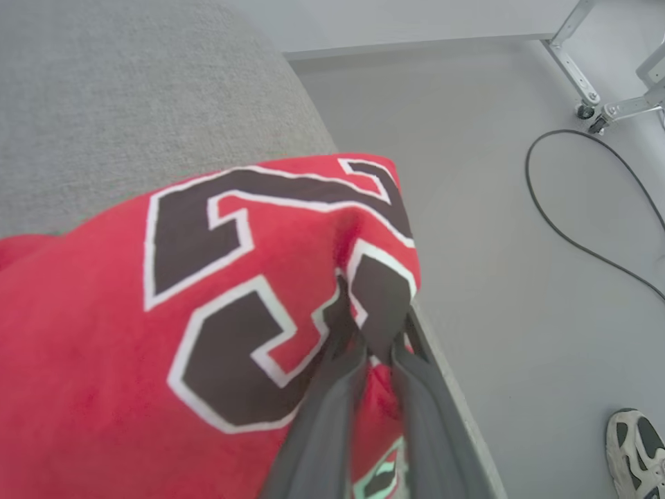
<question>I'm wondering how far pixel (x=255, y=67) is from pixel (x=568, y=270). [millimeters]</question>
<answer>551</answer>
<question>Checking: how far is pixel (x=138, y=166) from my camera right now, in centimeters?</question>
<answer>18.6</answer>
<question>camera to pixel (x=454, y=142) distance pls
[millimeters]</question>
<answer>601</answer>
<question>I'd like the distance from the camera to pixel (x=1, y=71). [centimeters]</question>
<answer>19.8</answer>
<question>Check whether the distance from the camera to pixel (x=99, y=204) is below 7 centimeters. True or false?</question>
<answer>False.</answer>
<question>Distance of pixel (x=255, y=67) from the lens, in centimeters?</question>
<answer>23.6</answer>
